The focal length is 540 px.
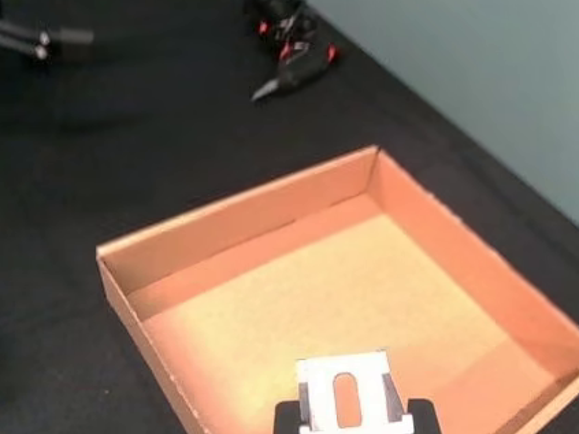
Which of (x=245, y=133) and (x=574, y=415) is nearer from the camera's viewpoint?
(x=574, y=415)

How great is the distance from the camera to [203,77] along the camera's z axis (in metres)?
0.49

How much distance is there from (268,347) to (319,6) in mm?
905

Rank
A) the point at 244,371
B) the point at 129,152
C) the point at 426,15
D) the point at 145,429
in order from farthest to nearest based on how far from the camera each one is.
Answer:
1. the point at 426,15
2. the point at 129,152
3. the point at 244,371
4. the point at 145,429

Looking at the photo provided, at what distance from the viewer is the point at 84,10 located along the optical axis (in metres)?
0.54

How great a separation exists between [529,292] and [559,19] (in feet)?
1.60

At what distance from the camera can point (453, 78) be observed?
2.721ft

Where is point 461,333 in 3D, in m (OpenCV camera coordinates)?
(0.108, 0.073, 0.329)

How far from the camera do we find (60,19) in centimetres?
51.9

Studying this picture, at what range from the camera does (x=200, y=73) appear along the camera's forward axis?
490 millimetres

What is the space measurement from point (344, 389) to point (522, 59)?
1.951 ft

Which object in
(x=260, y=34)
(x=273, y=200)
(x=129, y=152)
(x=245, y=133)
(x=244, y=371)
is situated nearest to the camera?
(x=244, y=371)

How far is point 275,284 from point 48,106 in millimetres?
237

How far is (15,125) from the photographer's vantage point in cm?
40.6

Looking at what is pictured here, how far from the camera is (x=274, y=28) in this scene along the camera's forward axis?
500 mm

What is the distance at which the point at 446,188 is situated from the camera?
42.6 centimetres

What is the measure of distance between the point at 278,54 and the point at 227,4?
114 mm

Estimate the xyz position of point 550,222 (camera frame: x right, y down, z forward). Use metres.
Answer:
(0.205, 0.004, 0.413)

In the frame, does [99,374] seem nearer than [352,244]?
Yes

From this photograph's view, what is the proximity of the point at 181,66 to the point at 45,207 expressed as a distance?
0.653ft

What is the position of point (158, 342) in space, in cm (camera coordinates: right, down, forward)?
(-7.2, 6.9, 29.6)

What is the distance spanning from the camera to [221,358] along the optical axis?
294 millimetres
